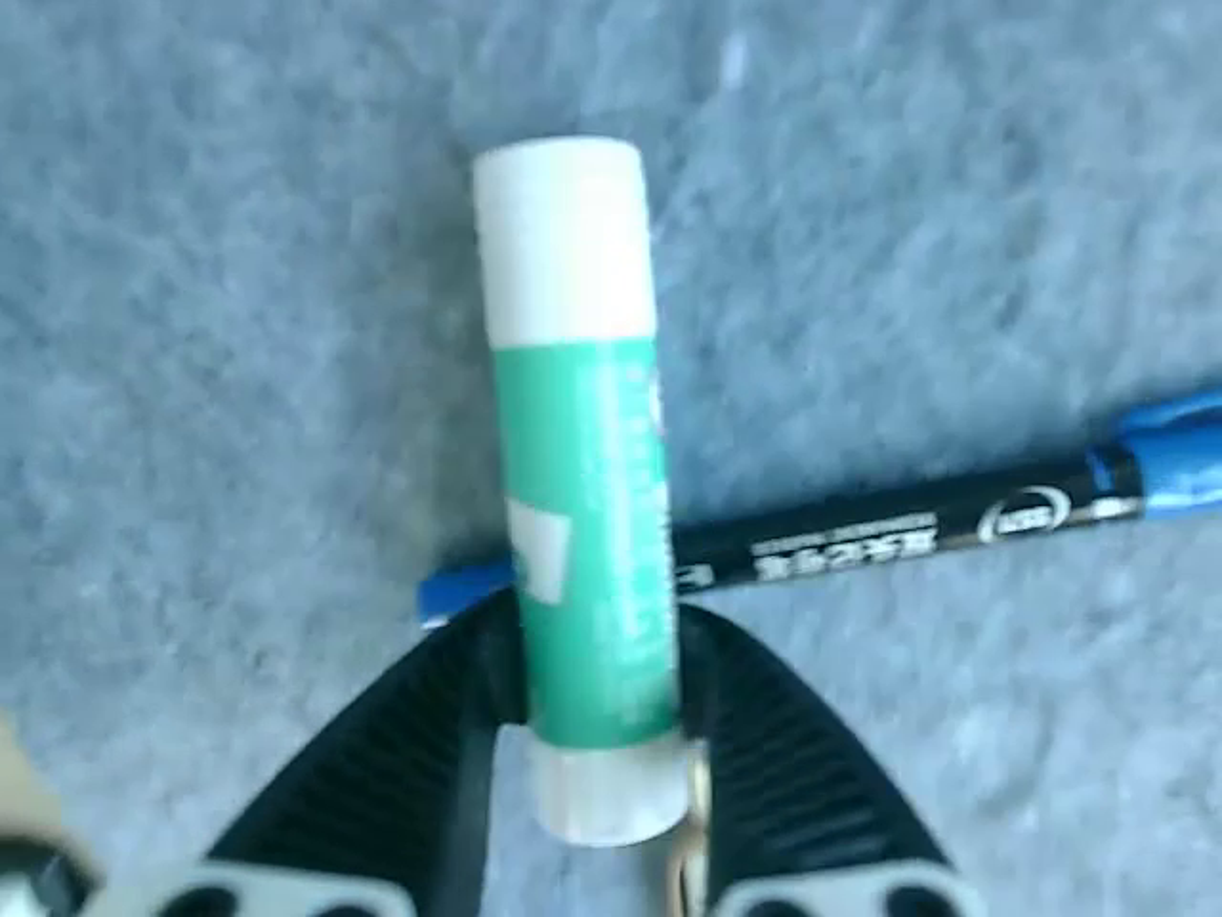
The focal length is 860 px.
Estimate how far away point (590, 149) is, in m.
0.092
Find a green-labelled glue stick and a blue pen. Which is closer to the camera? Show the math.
Green-labelled glue stick: at (562, 214), depth ≈ 9.2 cm
Blue pen: at (1156, 469), depth ≈ 11.6 cm
Compare the depths: 9.2 < 11.6
Closer: green-labelled glue stick
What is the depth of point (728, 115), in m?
0.107
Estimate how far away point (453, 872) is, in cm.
8.3
